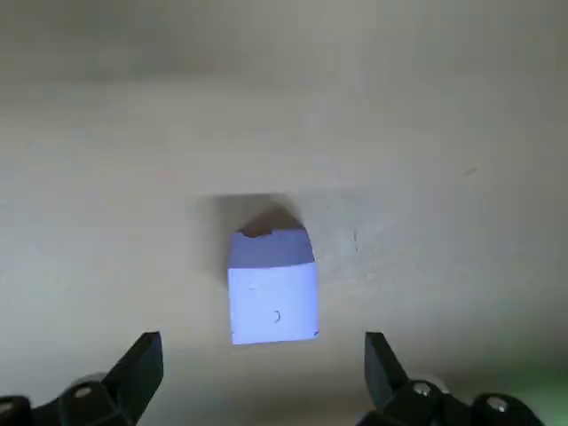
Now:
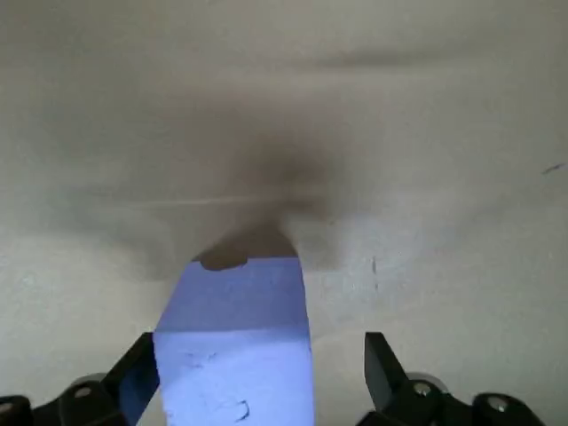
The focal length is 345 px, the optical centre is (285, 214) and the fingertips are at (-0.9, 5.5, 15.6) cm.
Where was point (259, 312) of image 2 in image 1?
[287, 259]
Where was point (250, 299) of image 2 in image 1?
[280, 253]
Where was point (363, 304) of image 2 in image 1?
[348, 261]
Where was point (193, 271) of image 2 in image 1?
[239, 238]
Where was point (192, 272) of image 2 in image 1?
[238, 239]
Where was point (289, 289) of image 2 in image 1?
[303, 247]
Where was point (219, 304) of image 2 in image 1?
[262, 256]
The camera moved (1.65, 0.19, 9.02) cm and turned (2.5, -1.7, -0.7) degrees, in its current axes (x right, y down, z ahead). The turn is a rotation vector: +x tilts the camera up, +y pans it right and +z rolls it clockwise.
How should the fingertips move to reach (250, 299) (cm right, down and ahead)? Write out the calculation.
In image 1: (280, 253)
Lens distortion: small
With the camera's turn undone = (280, 253) rotated by (-2.5, 1.7, 0.7) degrees = (290, 268)
Shift in x = 290 - 250 = 40 px
Pixels from centre = 290 - 285 = 5 px
Depth = (focal length * move right - pixels from centre * move ahead) / shift = (345 * 1.65 - 5 * 9.02) / 40 = (569.25 - 45.1) / 40 = 524.15 / 40 = 13.1 cm
Right of the camera = (x - centre x) * depth / focal length = (250 - 285) * 13.1 / 345 = -1.3 cm
Down from the camera = (y - centre y) * depth / focal length = (299 - 214) * 13.1 / 345 = 3.2 cm
From the fingertips = (right, down, depth) - fingertips = (-1.3, 3.2, 13.1) - (-0.9, 5.5, 15.6) = (-0.4, -2.3, -2.5) cm
Would the fingertips close on that exact spot? no
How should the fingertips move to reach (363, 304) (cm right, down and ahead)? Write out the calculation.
In image 1: (348, 261)
Lens distortion: small
With the camera's turn undone = (348, 261) rotated by (-2.5, 1.7, 0.7) degrees = (358, 278)
Shift in y = 278 - 304 = -26 px
Pixels from centre = 278 - 214 = 64 px
Depth = (focal length * move down - pixels from centre * move ahead) / shift = (345 * 0.19 - 64 * 9.02) / (-26) = (65.55 - 577.28) / (-26) = -511.73 / (-26) = 19.7 cm
Right of the camera = (x - centre x) * depth / focal length = (363 - 285) * 19.7 / 345 = 4.5 cm
Down from the camera = (y - centre y) * depth / focal length = (304 - 214) * 19.7 / 345 = 5.1 cm
From the fingertips = (right, down, depth) - fingertips = (4.5, 5.1, 19.7) - (-0.9, 5.5, 15.6) = (5.4, -0.4, 4.1) cm
Would the fingertips close on that exact spot? no
